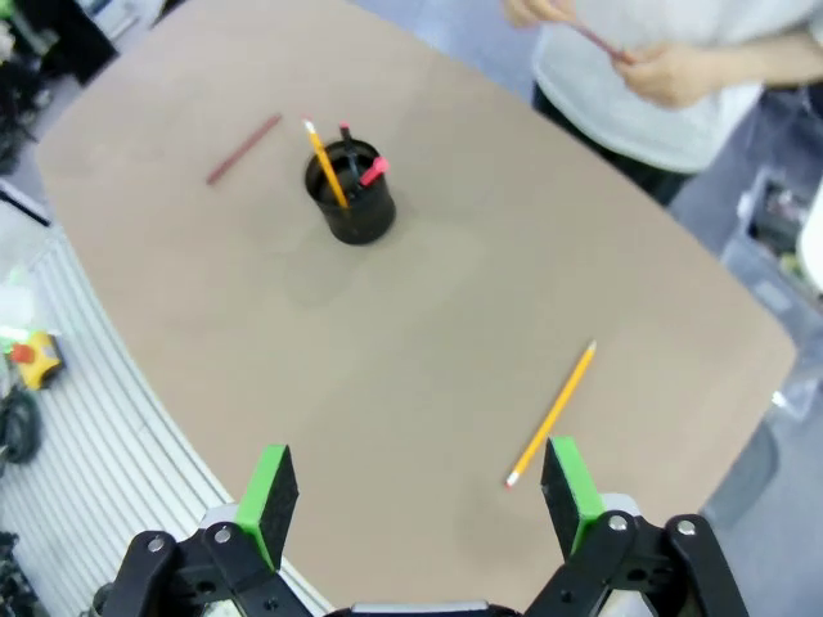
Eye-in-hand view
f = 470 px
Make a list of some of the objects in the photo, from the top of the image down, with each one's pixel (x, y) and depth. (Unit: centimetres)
1. yellow pencil: [320, 152], 45.1 cm
2. pink marker: [381, 165], 43.5 cm
3. black pencil cup: [370, 212], 48.0 cm
4. yellow pencil: [585, 359], 47.3 cm

